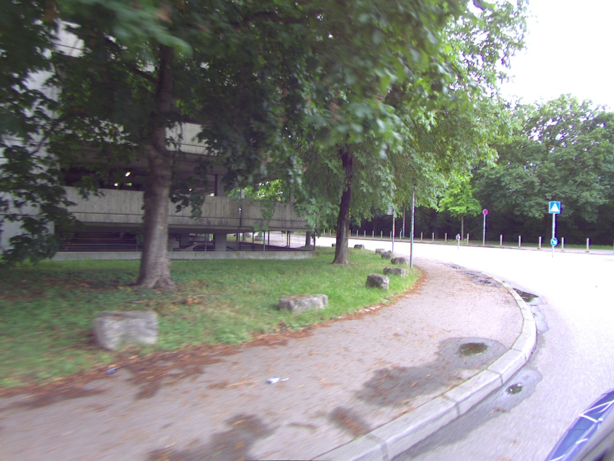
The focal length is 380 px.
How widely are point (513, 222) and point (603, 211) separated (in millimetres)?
7937

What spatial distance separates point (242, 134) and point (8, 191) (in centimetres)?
679

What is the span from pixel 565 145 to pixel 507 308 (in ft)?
44.5

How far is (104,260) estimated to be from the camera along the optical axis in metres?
12.5

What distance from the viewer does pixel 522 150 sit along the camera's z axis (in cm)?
3317

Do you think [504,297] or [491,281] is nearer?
[504,297]

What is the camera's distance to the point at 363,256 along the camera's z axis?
17.4 metres

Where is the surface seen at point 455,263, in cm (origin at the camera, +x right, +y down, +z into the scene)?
(637, 137, 1680)

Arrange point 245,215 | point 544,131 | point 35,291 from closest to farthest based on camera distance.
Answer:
point 35,291 < point 245,215 < point 544,131

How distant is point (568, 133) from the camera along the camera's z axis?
3299 centimetres

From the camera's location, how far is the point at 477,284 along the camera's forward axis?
1021 centimetres

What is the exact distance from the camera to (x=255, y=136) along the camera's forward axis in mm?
5962

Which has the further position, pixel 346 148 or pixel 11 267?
pixel 346 148

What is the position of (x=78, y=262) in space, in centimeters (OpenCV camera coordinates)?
(-674, 92, 1090)

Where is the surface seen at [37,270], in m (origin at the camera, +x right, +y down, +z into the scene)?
(-5.92, 0.84, 8.05)

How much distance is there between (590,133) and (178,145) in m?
33.9

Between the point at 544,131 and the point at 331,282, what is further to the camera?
the point at 544,131

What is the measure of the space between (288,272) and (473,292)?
444 centimetres

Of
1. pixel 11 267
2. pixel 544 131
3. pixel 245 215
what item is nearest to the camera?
pixel 11 267

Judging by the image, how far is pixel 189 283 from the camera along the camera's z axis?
23.7 feet

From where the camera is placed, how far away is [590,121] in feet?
105

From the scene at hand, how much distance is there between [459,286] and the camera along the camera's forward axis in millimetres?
9504

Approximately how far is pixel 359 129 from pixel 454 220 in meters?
50.6
